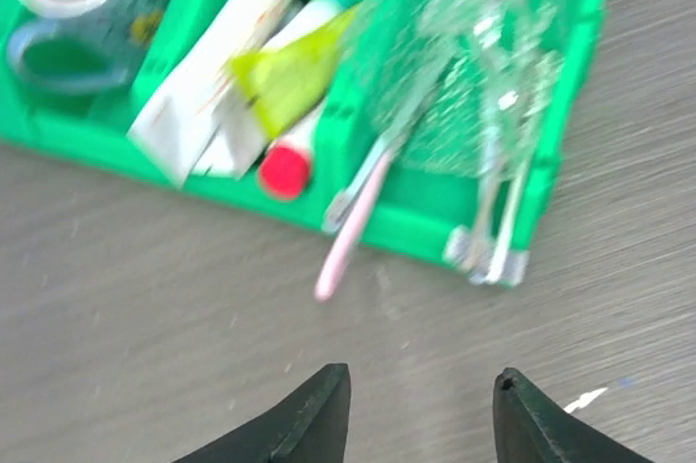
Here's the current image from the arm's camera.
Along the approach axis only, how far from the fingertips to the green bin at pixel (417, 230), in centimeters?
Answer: roughly 16.8 cm
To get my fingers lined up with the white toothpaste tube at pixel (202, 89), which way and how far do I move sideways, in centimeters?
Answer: left by 12.7 cm
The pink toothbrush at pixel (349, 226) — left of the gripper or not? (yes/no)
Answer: yes
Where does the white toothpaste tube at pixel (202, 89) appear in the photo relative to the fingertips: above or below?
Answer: above
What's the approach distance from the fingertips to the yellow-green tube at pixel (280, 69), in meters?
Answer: roughly 0.222 m
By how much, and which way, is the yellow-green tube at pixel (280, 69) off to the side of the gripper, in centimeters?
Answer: left by 7.8 cm
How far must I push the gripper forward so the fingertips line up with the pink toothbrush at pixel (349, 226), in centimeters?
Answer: roughly 15.3 cm
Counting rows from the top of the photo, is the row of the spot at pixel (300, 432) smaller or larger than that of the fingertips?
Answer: larger
